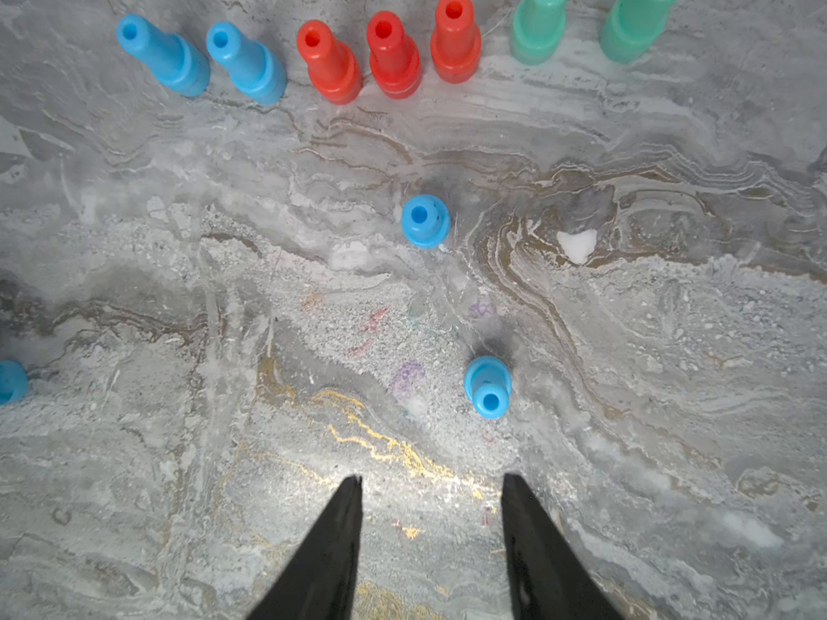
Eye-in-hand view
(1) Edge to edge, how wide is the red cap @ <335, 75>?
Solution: 2.5 cm.
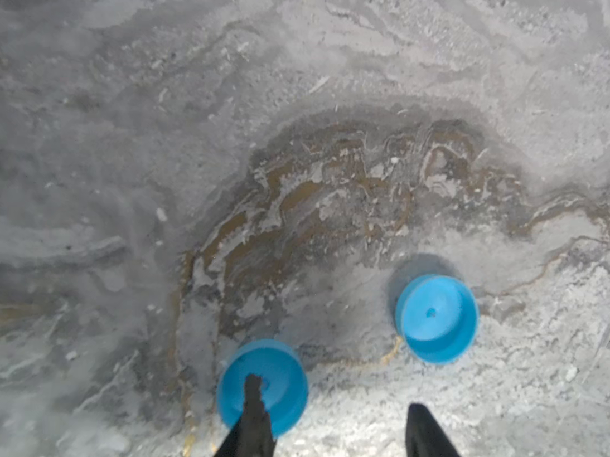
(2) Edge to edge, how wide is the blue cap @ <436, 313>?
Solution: 2.6 cm.
